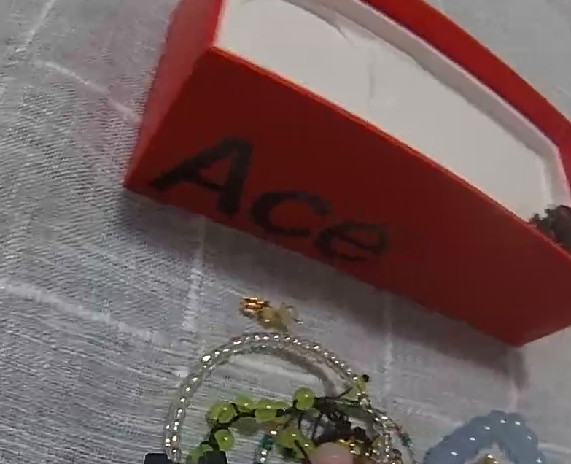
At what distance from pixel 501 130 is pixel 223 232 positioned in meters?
0.125

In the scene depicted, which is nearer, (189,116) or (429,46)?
(189,116)

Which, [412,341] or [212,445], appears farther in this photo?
[412,341]

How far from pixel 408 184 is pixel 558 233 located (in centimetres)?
7.2

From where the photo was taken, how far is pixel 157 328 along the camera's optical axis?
0.412 ft

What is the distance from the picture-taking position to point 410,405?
0.515 feet

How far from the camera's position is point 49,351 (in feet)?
0.354

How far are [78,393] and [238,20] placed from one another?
114 millimetres

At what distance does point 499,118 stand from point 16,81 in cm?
17.9

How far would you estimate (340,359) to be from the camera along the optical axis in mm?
151

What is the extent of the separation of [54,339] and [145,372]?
0.93 inches

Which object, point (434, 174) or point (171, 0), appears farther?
point (171, 0)

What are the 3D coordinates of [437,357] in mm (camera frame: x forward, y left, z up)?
(173, -54, -42)

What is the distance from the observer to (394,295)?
0.574 ft

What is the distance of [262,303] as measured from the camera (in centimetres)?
14.4

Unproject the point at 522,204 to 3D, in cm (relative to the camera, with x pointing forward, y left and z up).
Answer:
(18.1, -8.9, 1.3)

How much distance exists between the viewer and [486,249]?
15.0 centimetres

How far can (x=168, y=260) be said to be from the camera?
5.37 inches

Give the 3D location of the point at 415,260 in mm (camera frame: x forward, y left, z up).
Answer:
(159, -41, -8)

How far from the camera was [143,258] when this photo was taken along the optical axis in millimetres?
133

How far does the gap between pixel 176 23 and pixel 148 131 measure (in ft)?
0.182
